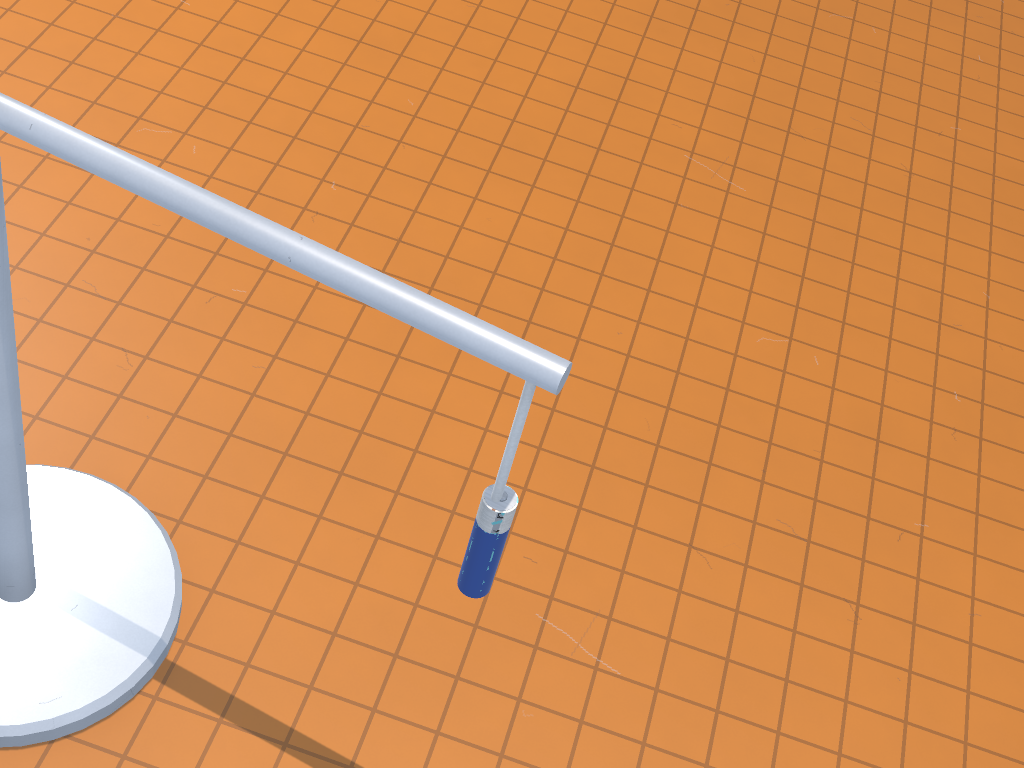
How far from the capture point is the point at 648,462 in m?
0.70

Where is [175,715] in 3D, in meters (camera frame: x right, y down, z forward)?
(-0.133, 0.131, 0.560)

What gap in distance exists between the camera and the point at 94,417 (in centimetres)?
65.1

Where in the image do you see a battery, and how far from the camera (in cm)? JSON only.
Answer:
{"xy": [486, 542], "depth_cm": 41.1}

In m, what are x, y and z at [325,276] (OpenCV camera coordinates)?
(-0.049, -0.028, 0.370)

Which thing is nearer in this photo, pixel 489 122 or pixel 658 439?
pixel 658 439

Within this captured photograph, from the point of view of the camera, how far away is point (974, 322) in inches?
32.42

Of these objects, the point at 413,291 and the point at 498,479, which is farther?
the point at 498,479

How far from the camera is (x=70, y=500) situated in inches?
23.68

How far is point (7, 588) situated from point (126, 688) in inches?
2.43

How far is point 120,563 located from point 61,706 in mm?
68

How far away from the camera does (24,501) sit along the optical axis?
52.4cm

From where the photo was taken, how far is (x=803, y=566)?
0.67 meters

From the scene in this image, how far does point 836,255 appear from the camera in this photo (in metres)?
0.84

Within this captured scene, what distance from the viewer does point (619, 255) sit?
2.630 ft

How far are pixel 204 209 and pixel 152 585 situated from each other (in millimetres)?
251

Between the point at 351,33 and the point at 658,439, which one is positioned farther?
the point at 351,33

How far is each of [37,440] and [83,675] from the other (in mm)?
133
